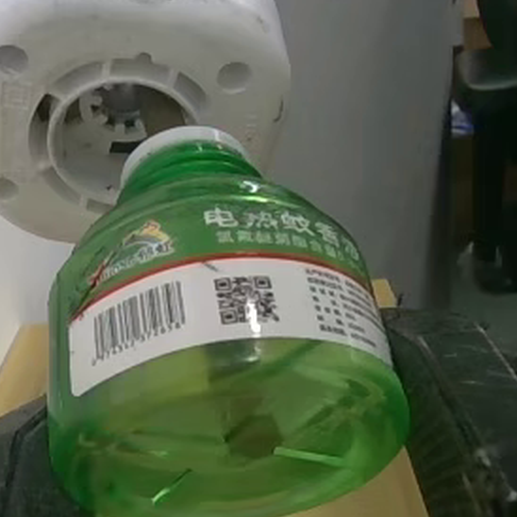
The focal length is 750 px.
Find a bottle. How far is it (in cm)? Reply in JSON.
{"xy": [227, 391], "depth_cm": 7.5}
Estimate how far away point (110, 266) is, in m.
0.084
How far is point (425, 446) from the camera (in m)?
0.078
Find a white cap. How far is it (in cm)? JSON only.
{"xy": [189, 133], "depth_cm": 10.6}
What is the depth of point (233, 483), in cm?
8.9
